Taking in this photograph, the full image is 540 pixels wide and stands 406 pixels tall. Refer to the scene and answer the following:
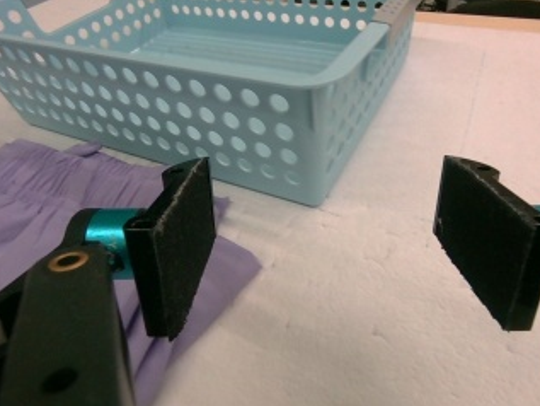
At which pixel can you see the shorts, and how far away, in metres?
(12,210), 0.206 metres

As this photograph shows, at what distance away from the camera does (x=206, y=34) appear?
39.6 centimetres

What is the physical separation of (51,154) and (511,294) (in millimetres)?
246

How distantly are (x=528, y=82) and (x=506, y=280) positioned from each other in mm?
261

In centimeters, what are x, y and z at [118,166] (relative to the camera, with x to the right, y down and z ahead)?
(-8.7, -2.1, 22.1)

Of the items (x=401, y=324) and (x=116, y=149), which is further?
(x=116, y=149)

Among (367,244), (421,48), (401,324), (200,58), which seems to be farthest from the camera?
(200,58)

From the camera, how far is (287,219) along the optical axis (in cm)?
20.8

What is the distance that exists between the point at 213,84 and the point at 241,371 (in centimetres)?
12.6

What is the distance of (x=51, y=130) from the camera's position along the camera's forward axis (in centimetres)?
30.5

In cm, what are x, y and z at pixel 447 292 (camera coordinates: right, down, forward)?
(8.0, 4.1, 16.2)

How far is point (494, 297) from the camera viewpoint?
79mm

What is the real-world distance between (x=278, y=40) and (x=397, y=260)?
27.0 centimetres

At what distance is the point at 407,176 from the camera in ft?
0.706

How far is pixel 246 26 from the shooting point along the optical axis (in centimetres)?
37.4

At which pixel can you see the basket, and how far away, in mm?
(217, 108), 184 mm

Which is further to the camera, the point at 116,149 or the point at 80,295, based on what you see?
the point at 116,149

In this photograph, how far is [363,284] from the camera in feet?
0.566

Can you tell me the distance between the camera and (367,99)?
222 millimetres
